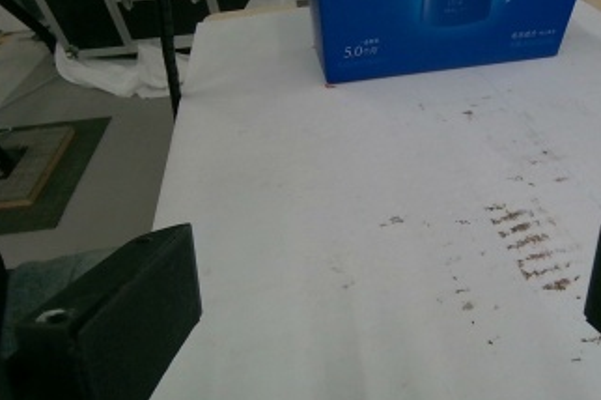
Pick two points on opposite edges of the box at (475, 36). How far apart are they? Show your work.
Actual size ≈ 24.8 cm
Edge pixels: (316, 36), (562, 36)
Size in pixels = 562 - 316 = 246 px
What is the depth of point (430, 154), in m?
0.318
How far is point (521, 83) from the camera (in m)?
0.387
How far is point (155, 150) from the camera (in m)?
1.431
